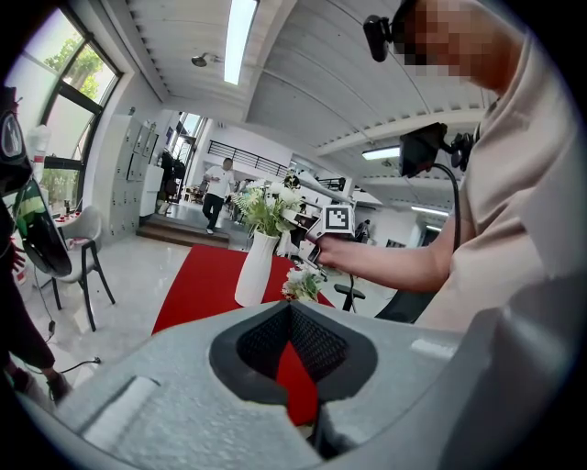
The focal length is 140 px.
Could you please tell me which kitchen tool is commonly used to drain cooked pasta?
A colander.
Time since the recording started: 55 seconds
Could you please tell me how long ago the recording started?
The recording started 55 seconds ago.
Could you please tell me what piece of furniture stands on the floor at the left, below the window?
A chair.
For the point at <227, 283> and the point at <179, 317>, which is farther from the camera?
the point at <227, 283>
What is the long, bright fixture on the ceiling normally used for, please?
It is normally used to light up the room.
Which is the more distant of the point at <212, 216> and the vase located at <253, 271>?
the point at <212, 216>
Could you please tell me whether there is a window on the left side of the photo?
Yes, there is a window on the left side.
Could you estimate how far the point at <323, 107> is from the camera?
1826 mm
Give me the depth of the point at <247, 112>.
2065 mm
